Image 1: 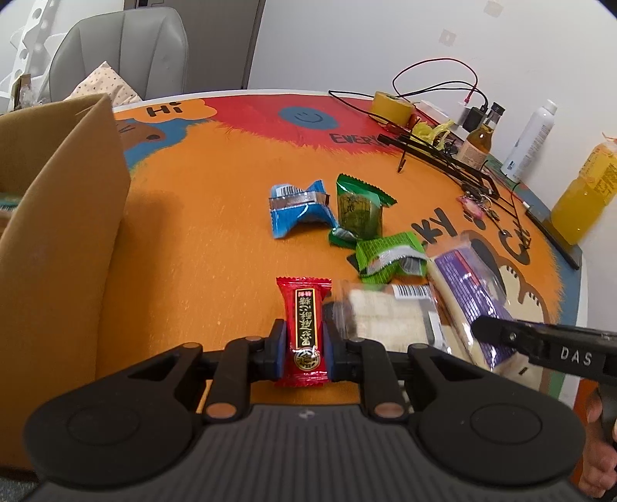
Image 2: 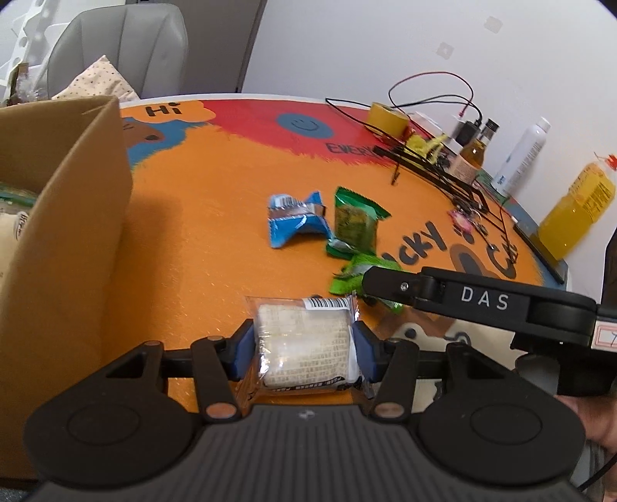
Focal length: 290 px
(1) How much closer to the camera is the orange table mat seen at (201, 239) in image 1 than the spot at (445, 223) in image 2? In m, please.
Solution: 0.151 m
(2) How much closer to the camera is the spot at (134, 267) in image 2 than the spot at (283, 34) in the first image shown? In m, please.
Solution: 1.096 m
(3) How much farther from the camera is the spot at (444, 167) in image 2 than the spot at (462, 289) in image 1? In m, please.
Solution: 0.300 m
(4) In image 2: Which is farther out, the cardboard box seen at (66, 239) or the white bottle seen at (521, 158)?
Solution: The white bottle
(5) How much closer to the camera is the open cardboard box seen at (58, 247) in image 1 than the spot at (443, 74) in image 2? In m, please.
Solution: 0.623 m
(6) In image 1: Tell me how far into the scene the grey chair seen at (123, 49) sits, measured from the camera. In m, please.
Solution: 0.609 m
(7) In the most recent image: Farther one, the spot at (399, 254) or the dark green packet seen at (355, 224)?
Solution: The spot at (399, 254)
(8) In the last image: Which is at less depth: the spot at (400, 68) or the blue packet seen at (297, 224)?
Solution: The blue packet seen at (297, 224)
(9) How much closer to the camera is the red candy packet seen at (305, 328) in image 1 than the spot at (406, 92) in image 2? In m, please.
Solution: 0.701 m
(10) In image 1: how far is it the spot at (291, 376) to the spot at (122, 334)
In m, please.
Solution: 0.107 m
